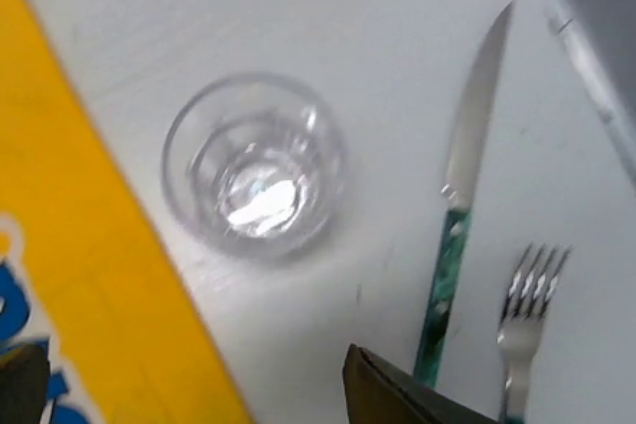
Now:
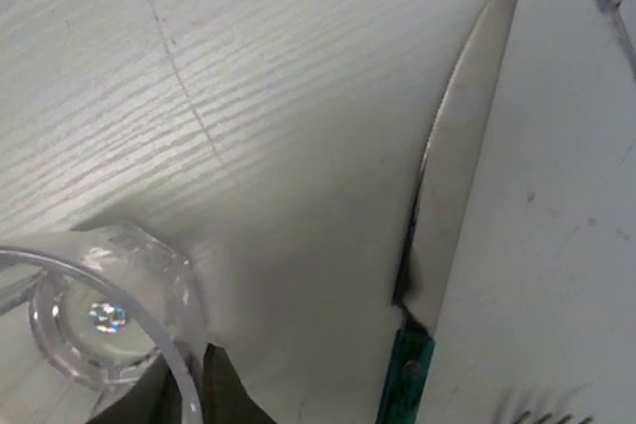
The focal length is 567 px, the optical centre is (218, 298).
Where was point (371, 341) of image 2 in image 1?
[429, 214]
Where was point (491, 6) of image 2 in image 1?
[493, 27]
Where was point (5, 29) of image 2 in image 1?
[229, 30]
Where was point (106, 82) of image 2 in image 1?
[281, 59]
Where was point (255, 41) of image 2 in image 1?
[366, 41]
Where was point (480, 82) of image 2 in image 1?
[490, 66]
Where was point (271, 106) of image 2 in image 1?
[373, 75]
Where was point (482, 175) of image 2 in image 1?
[493, 116]
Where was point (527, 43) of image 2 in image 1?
[514, 47]
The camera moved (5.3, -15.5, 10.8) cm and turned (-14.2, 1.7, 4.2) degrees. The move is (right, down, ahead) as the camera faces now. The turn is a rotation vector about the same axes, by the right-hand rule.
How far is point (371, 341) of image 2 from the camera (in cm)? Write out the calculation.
In image 1: (429, 214)
Lens distortion: small
Without the rotation = (429, 214) rotated by (14.2, -1.7, -4.2) degrees = (412, 47)
Disparity in y = 47 - 341 = -294 px
Pixels from centre = 47 - 298 = -251 px
Depth = (focal length * move down - pixels from centre * move ahead) / disparity = (567 * (-15.5) - (-251) * 10.8) / (-294) = (-8788.5 - (-2710.8)) / (-294) = -6077.7 / (-294) = 20.7 cm
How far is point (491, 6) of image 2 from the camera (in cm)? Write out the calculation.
In image 1: (493, 27)
Lens distortion: small
Without the rotation = (493, 27) rotated by (14.2, -1.7, -4.2) degrees = (489, -191)
Disparity in y = -191 - 6 = -197 px
Pixels from centre = -191 - 298 = -489 px
Depth = (focal length * move down - pixels from centre * move ahead) / disparity = (567 * (-15.5) - (-489) * 10.8) / (-197) = (-8788.5 - (-5281.2)) / (-197) = -3507.3 / (-197) = 17.8 cm
